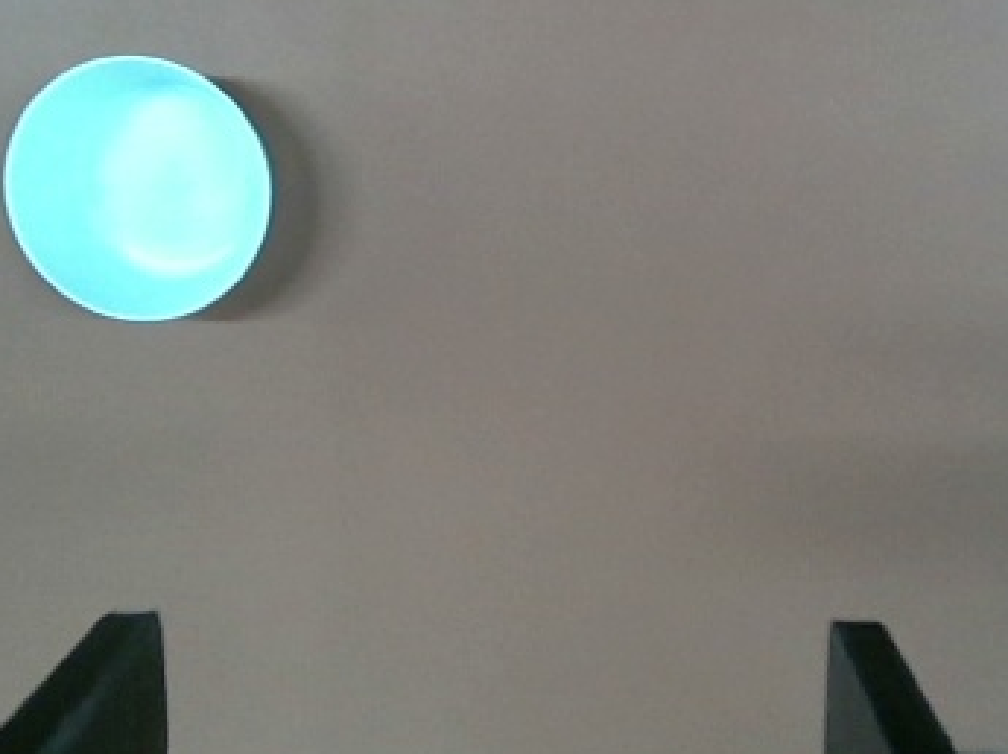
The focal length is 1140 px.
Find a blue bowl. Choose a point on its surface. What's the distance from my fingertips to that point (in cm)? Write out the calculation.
Where the fingertips would meet: at (505, 647), depth ≈ 16.4 cm
Blue bowl: at (135, 173), depth ≈ 54.3 cm
Ahead = object depth - fingertip depth = 54.3 - 16.4 = 37.9 cm
Right of the fingertips ≈ -20.3 cm
Down from the fingertips ≈ -8.9 cm
Straight-line distance = sqrt(ahead^2 + right^2 + down^2) = sqrt(37.9^2 + (-20.3)^2 + (-8.9)^2) = 43.9 cm
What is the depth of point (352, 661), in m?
0.577
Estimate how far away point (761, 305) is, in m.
0.550
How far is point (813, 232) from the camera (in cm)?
54.5
